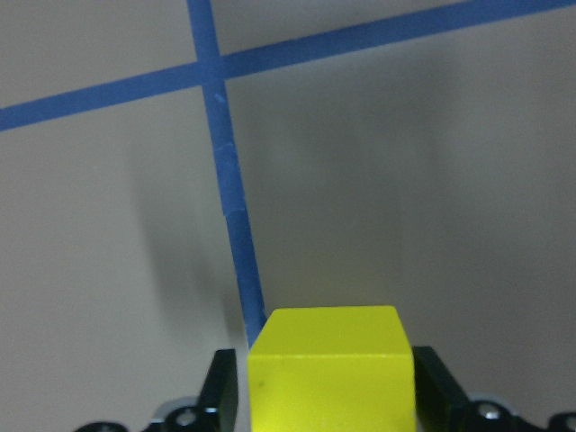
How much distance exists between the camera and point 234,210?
6.86 inches

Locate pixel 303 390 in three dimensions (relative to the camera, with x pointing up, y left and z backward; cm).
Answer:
(-5.1, -0.4, -12.3)

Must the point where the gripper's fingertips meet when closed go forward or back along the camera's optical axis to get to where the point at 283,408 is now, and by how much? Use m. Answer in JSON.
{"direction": "back", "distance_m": 0.036}

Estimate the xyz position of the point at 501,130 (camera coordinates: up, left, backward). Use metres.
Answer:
(0.033, -0.080, -0.158)

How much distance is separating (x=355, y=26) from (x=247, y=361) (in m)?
0.129

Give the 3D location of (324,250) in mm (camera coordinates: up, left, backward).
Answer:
(-13, -14, -170)

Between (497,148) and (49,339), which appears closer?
(497,148)

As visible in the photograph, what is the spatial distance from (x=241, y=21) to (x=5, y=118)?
113mm

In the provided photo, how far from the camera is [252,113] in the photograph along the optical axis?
6.71 inches

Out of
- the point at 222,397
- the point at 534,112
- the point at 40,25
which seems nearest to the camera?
the point at 222,397

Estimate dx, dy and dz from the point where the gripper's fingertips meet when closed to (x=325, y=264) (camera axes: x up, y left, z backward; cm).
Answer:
(3.8, -0.2, -1.1)

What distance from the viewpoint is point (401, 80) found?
0.162 metres

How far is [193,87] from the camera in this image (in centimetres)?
17.3

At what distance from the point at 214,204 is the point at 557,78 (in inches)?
5.53

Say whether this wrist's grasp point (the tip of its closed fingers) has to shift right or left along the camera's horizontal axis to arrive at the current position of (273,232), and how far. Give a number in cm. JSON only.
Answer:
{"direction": "left", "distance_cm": 2.0}

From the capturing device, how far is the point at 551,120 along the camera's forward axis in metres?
0.156

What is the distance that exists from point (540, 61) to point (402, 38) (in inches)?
2.02

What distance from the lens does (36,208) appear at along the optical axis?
0.609 ft

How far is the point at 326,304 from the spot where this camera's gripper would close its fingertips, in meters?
0.025

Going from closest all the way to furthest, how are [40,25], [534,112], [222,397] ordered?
1. [222,397]
2. [534,112]
3. [40,25]

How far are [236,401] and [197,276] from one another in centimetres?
5.4

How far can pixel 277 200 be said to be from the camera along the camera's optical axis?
0.563 feet

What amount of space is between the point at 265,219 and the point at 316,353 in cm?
6.6

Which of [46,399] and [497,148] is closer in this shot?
[497,148]

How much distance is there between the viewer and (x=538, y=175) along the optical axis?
0.158 metres

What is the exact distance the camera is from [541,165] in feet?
0.516

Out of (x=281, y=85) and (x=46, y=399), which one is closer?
(x=281, y=85)
